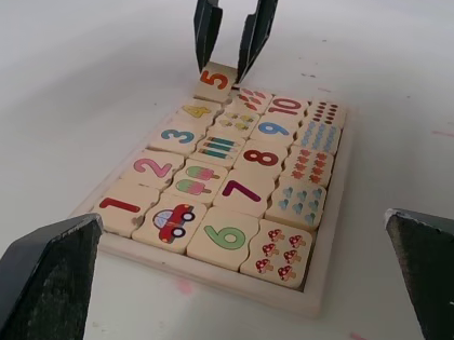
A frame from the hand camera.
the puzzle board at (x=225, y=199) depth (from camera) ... 22.9 cm
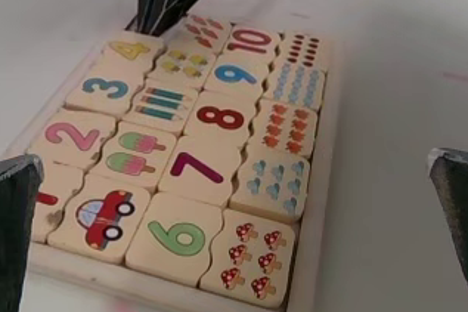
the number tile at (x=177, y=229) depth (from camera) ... 20.8 cm
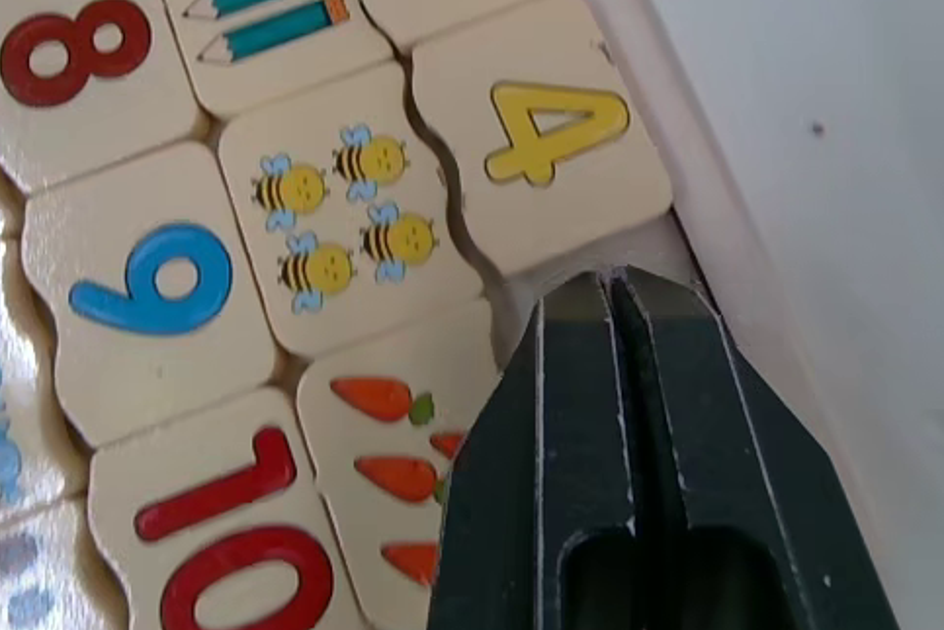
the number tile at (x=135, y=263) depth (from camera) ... 10.0 cm
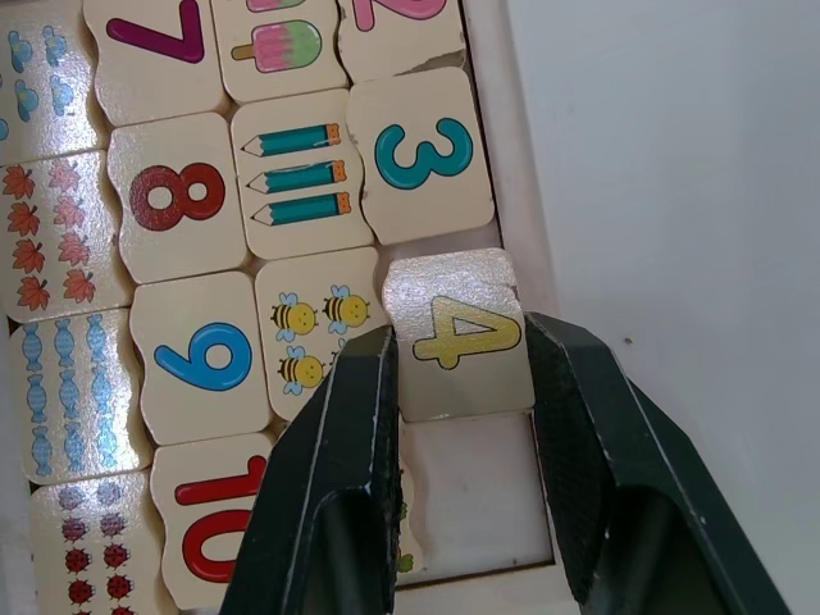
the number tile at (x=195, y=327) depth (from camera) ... 10.8 cm
